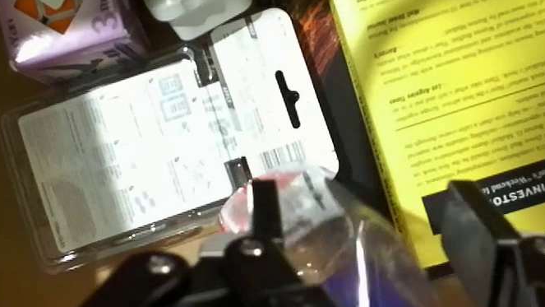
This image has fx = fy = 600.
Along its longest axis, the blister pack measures 17.6 centimeters.
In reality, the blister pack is 9.2 centimeters wide.
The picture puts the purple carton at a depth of 29.7 centimeters.
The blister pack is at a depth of 33.3 centimeters.
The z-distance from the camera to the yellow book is 29.8 centimeters.
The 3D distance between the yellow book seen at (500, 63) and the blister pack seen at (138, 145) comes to 19.3 centimeters.
